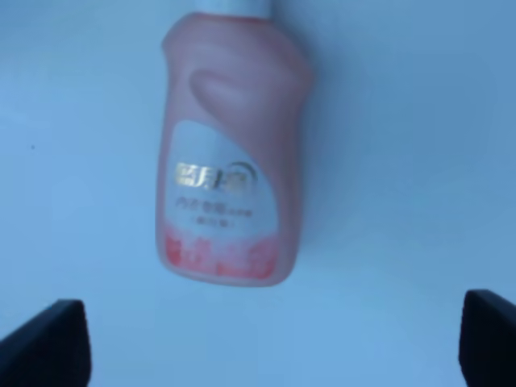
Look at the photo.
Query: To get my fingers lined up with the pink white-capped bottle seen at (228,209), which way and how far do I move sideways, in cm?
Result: Just about 1.5 cm to the left.
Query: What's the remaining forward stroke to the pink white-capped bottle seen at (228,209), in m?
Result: That'd be 0.061 m.
